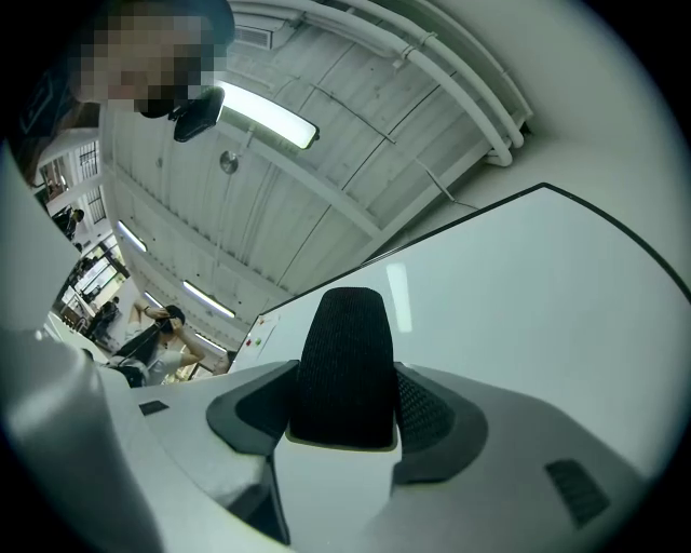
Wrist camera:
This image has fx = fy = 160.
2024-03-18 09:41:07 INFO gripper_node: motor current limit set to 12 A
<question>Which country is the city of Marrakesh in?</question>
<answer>Morocco</answer>
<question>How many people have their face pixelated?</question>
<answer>One</answer>
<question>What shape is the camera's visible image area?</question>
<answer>Round</answer>
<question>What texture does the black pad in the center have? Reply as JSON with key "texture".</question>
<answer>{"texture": "ribbed"}</answer>
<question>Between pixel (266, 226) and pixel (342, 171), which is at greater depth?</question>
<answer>pixel (266, 226)</answer>
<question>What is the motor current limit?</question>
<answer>12 A</answer>
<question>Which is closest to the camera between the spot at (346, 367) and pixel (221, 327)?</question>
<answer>the spot at (346, 367)</answer>
